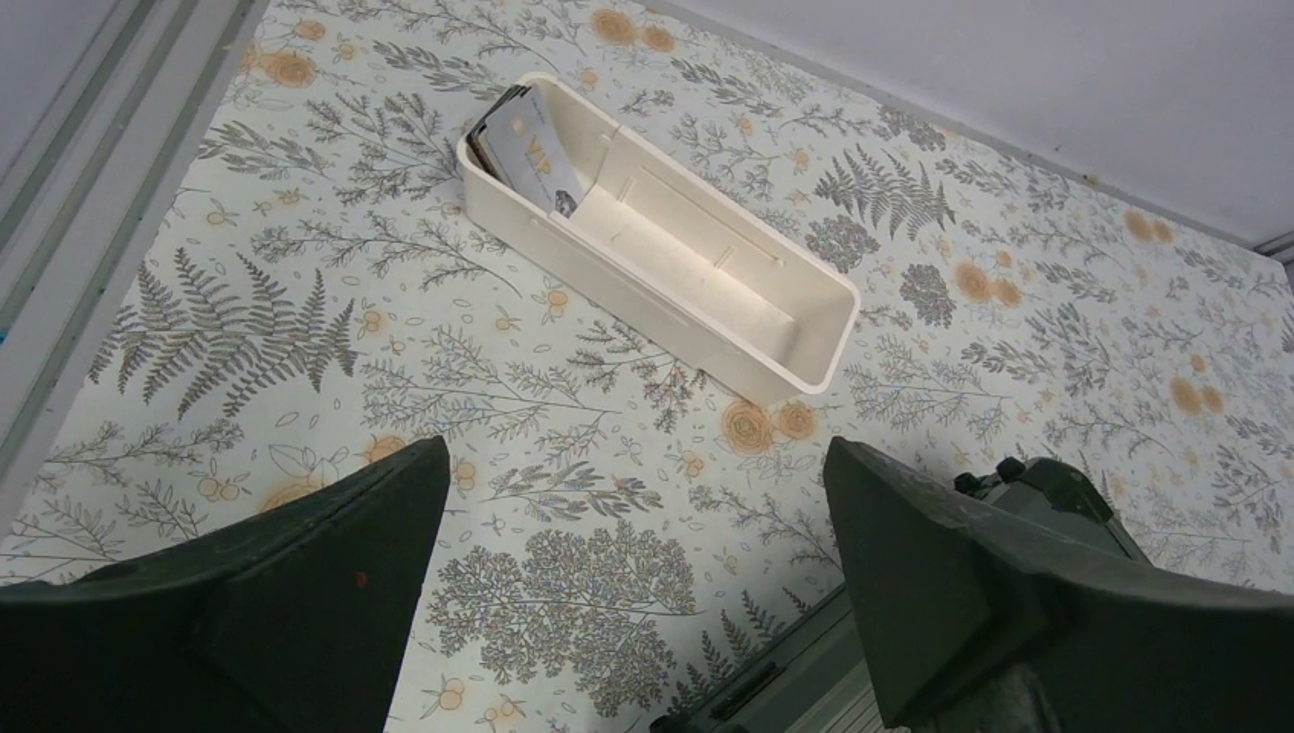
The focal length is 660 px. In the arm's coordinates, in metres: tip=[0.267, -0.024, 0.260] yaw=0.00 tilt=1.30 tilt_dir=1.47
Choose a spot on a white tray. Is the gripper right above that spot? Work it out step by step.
White tray: at (663, 251)
Where the gripper would land: (494, 574)
Offset right in the picture ≈ 0.100 m
Offset up in the picture ≈ 0.229 m
Picture right, in the arm's axes = (cos(yaw), sin(yaw)) = (cos(0.00), sin(0.00)) = (1.000, 0.000)
Picture up, in the arm's axes = (-sin(yaw), cos(yaw)) = (0.000, 1.000)
Move = offset right × picture right + offset up × picture up = 0.100 × (1.000, 0.000) + 0.229 × (0.000, 1.000) = (0.100, 0.229) m
Goal = tip + move = (0.267, -0.024) + (0.100, 0.229) = (0.367, 0.205) m
Length of the move = √(0.100² + 0.229²) = 0.250 m
Lined up (within 0.02 m)? 0.250 ≥ 0.02, so no
